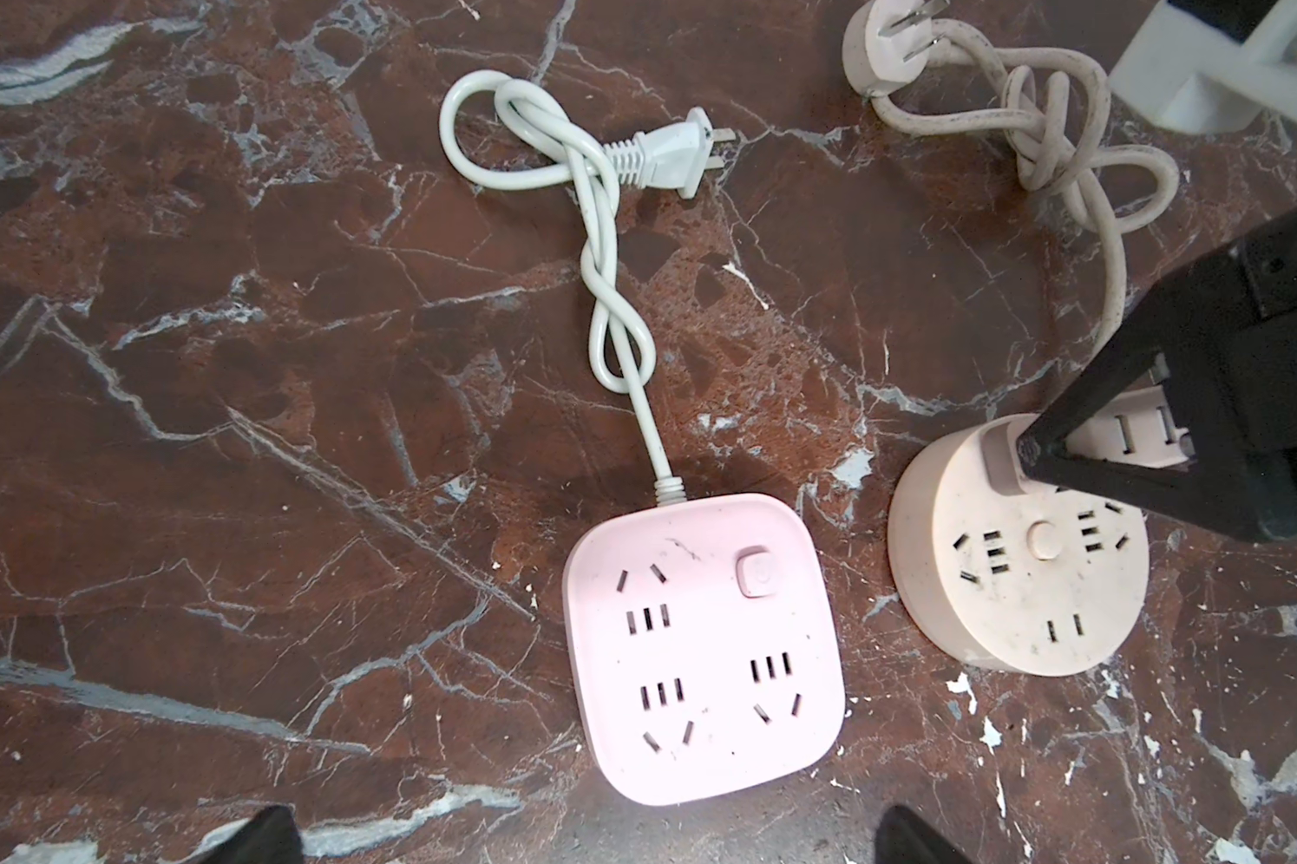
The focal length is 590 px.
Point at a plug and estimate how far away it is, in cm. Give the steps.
Location: (887, 37)
Opposite edges: (842, 44), (935, 44)
Size in pixels = 935 - 842 = 93 px
True size ~ 4.2 cm
Distance from the camera = focal length * true size / size in pixels = 590 * 4.2 / 93 = 26.6 cm
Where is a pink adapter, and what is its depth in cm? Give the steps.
Location: (702, 633)
Opposite edges: (574, 674), (833, 622)
Size in pixels = sqrt((833 - 574)**2 + (674 - 622)**2) = 264 px
True size ~ 10.0 cm
Distance from the camera = focal length * true size / size in pixels = 590 * 10.0 / 264 = 22.3 cm
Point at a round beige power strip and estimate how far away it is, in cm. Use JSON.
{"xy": [1020, 561], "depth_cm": 23.7}
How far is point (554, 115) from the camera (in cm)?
22.7
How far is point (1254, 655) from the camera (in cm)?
28.2
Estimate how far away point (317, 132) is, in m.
0.25
